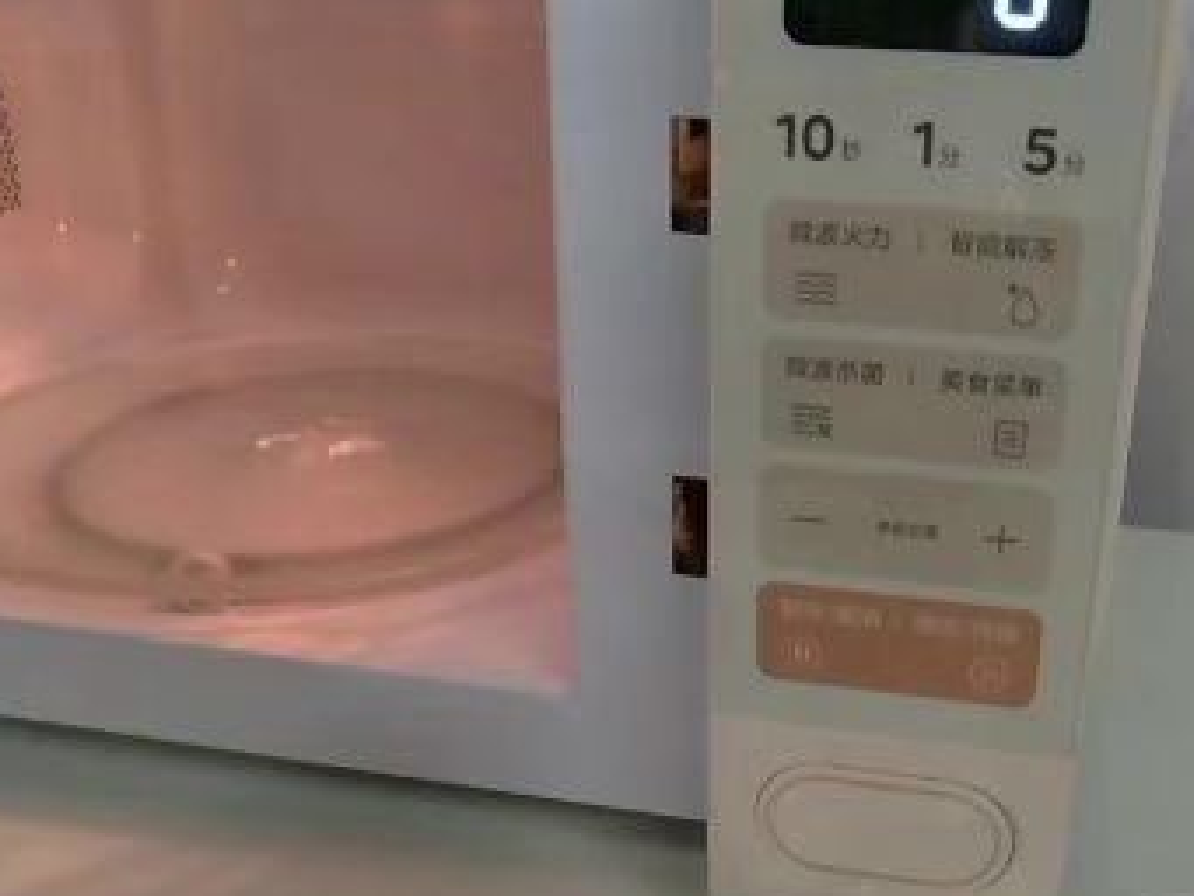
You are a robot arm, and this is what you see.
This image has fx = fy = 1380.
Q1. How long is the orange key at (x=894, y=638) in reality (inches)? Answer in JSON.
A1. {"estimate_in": 2.3}

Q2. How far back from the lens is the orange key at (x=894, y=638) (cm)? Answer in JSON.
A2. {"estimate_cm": 28.5}

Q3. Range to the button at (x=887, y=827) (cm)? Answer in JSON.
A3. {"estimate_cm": 30.4}

